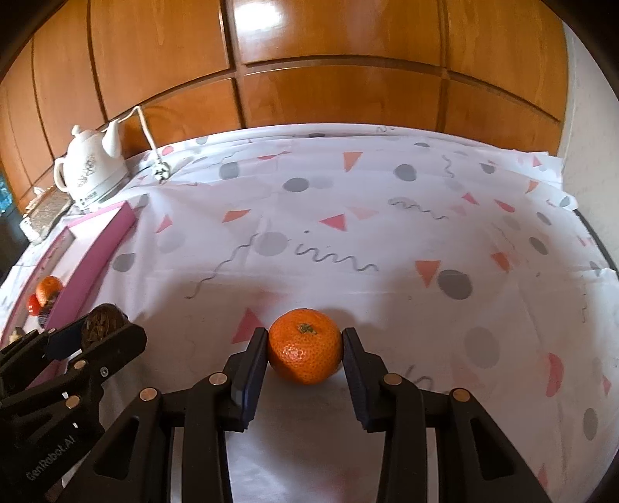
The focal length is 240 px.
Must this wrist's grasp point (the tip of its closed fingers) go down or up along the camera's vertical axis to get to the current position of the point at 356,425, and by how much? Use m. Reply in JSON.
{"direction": "down", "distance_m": 0.041}

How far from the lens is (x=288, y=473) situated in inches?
3.27

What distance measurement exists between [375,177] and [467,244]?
0.14m

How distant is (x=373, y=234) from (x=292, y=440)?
0.17m

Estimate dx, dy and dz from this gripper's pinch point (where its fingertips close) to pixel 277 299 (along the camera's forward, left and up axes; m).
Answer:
(0.030, 0.019, 0.016)

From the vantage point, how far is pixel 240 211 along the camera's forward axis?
0.775ft

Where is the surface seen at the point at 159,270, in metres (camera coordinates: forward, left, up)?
(0.186, 0.128, 0.000)

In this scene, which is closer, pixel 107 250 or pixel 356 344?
pixel 356 344

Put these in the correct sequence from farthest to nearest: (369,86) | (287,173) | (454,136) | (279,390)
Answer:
(454,136) → (369,86) → (287,173) → (279,390)

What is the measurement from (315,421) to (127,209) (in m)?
0.30

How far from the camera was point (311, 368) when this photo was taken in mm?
100

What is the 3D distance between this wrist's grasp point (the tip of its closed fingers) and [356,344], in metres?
0.04

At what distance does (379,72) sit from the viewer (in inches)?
11.49

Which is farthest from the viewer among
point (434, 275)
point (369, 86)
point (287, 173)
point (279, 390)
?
point (369, 86)

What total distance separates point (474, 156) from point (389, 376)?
44.2 centimetres

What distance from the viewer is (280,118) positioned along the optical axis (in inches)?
15.04

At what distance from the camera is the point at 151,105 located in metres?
0.35

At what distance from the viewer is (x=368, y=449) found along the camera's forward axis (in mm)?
89

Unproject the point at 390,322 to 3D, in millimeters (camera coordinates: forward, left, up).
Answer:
(140, -55, -33)

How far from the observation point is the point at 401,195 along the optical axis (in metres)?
0.24

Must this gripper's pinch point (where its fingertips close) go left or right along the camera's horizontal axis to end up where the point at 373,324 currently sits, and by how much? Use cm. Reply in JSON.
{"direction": "right", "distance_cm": 4.2}

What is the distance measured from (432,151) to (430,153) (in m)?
0.08

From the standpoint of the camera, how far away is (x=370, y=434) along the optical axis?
0.310 ft

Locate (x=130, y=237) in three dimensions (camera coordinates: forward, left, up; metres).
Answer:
(0.226, 0.204, 0.038)

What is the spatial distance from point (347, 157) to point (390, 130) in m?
0.17

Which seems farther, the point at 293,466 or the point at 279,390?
the point at 279,390

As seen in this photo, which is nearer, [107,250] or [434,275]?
[434,275]
